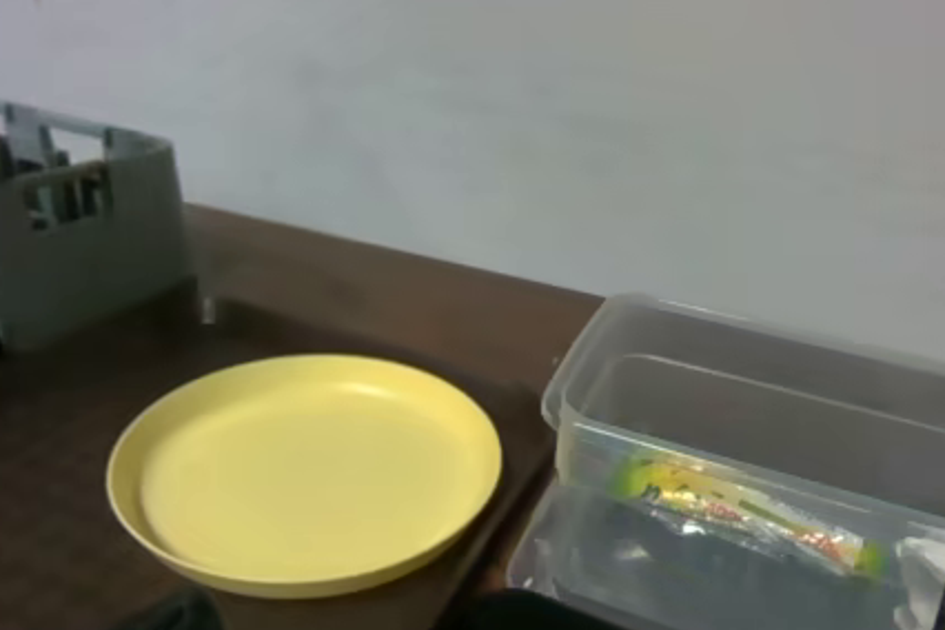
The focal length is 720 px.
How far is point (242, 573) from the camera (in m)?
0.309
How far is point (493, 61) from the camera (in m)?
0.570
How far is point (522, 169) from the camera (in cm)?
60.5
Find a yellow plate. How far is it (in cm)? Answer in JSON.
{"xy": [307, 469], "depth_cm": 37.5}
